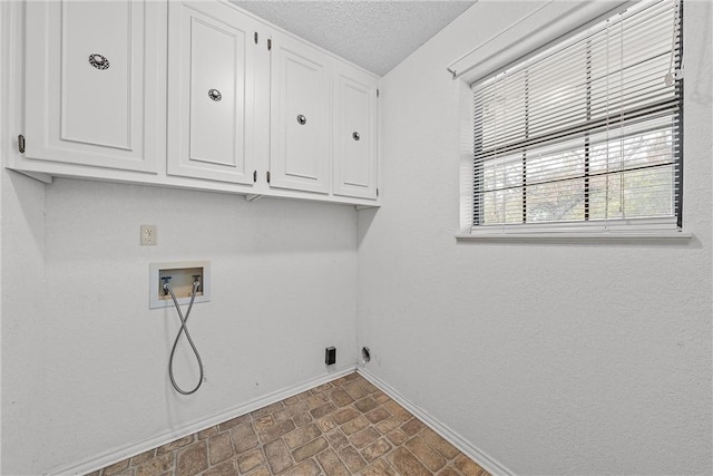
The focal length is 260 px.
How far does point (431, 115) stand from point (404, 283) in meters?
1.14

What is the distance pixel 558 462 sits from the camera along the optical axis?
1141 mm

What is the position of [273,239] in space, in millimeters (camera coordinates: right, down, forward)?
(-604, 8, 1926)

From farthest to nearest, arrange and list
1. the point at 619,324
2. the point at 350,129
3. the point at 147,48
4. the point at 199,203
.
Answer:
the point at 350,129 > the point at 199,203 > the point at 147,48 > the point at 619,324

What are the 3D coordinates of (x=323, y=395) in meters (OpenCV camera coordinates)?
(-0.25, 1.18, 1.98)

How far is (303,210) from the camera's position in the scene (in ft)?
6.73

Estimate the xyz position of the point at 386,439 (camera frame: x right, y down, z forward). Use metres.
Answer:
(0.17, 1.19, 1.56)

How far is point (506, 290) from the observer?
132 cm

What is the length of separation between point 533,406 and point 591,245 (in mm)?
777

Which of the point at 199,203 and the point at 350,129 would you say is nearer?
the point at 199,203

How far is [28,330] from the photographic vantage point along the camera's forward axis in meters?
1.15

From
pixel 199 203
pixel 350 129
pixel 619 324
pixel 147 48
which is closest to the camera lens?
pixel 619 324

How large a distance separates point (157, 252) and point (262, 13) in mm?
1502

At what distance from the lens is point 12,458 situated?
1.05 m

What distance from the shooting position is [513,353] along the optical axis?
1.30 m

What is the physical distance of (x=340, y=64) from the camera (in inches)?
74.4

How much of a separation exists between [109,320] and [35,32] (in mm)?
1280

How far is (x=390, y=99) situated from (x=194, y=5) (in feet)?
4.20

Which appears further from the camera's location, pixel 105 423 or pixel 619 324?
pixel 105 423

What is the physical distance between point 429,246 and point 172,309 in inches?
63.1

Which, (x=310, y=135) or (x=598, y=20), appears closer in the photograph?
(x=598, y=20)

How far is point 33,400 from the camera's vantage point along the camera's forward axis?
1188 millimetres

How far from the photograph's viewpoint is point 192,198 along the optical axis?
160 centimetres
